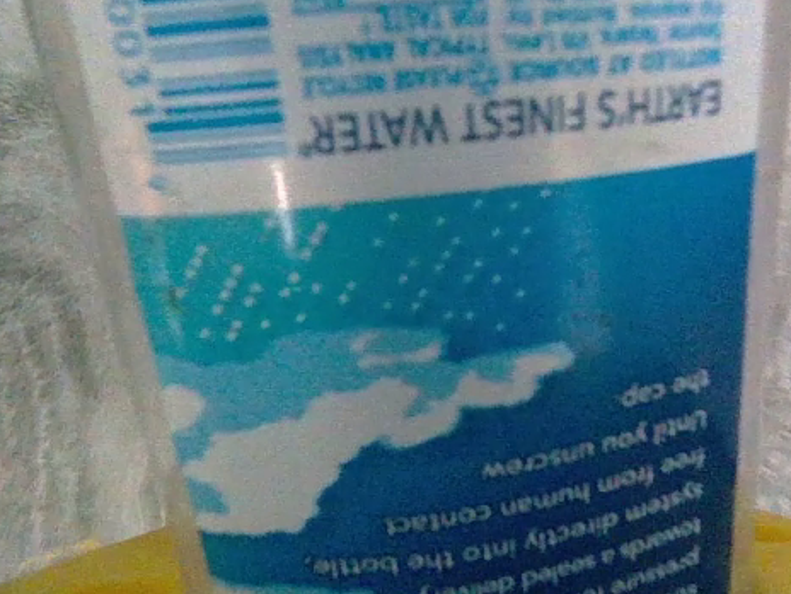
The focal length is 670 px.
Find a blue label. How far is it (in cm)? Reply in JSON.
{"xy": [456, 407], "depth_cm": 4.8}
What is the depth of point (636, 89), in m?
0.05
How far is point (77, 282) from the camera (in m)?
0.10
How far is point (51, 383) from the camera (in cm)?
10.7
